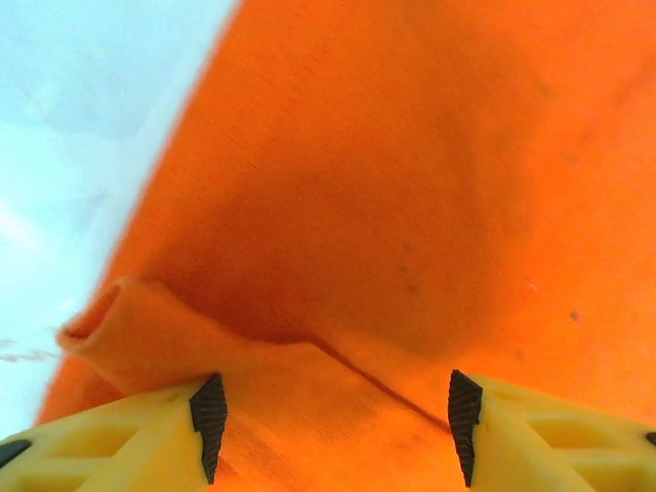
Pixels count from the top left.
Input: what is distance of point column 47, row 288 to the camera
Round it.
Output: Approx. 10 cm
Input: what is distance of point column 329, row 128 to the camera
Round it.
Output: Approx. 9 cm
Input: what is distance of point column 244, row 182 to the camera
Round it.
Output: Approx. 9 cm
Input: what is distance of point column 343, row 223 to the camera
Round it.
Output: Approx. 10 cm
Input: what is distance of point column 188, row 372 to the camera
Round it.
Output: Approx. 10 cm
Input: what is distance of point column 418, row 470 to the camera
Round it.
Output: Approx. 11 cm
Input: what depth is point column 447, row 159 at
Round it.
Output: Approx. 9 cm
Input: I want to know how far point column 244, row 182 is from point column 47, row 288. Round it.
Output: Approx. 5 cm
